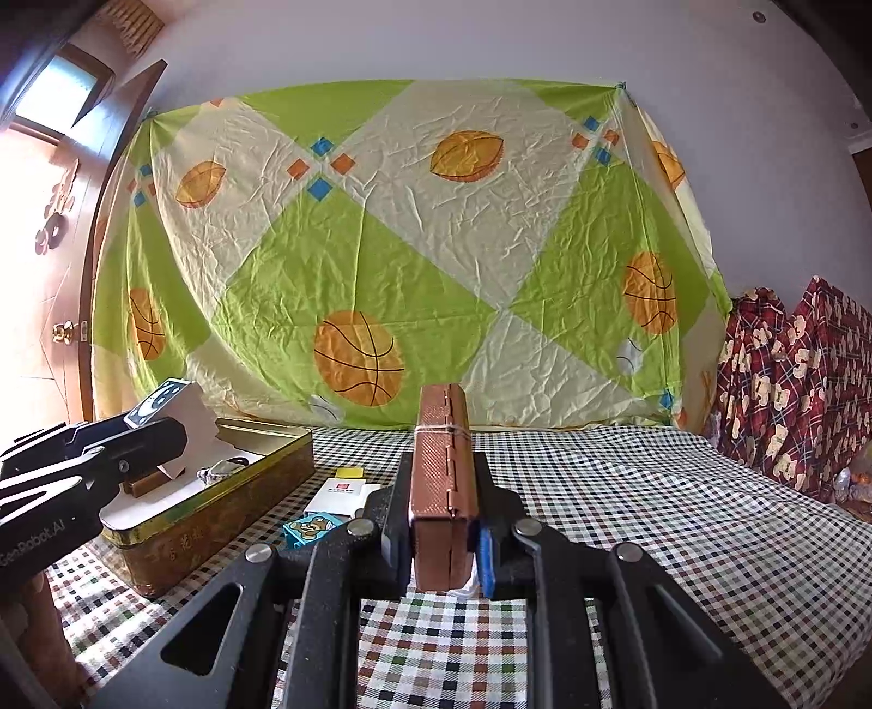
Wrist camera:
the copper case measured width: 2 cm.
the checked cloth at x=627, y=491 → the copper case at x=440, y=480 length: 32 cm.
the checked cloth distance from viewpoint: 31 cm.
